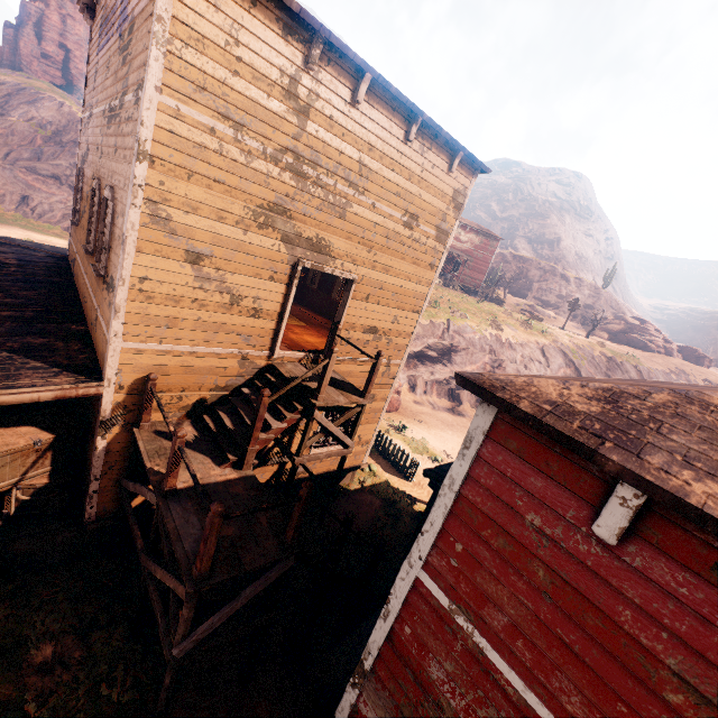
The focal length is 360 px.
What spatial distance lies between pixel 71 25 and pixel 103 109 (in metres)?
79.5

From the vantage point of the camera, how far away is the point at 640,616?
8.05 feet

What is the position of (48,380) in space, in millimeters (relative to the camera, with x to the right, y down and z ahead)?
(-5360, 378, 6203)

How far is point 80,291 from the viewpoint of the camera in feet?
33.1

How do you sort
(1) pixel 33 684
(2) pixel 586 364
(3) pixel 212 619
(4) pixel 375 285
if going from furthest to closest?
1. (2) pixel 586 364
2. (4) pixel 375 285
3. (1) pixel 33 684
4. (3) pixel 212 619

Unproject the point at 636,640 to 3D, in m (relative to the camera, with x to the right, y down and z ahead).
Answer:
(1.90, 1.92, 2.46)

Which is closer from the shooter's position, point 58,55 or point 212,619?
point 212,619

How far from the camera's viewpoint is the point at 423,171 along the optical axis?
29.5ft

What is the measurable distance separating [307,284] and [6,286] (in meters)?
9.56

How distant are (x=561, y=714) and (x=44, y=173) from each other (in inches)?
2136

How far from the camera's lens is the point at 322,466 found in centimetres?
1149

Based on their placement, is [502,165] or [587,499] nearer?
[587,499]

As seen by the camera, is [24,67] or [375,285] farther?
[24,67]

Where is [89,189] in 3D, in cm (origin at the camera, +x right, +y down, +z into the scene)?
(-730, -460, 971)

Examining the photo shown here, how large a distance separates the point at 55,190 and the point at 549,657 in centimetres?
5222

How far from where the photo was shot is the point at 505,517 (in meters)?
3.14

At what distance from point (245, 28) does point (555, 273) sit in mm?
58547

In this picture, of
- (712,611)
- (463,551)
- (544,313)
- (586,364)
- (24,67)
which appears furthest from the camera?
(24,67)

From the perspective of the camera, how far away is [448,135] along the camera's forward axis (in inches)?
342

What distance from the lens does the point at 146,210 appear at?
19.1 ft

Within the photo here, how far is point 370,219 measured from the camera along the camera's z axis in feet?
28.3

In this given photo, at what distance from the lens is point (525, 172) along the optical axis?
77.0 metres

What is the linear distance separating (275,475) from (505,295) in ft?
150
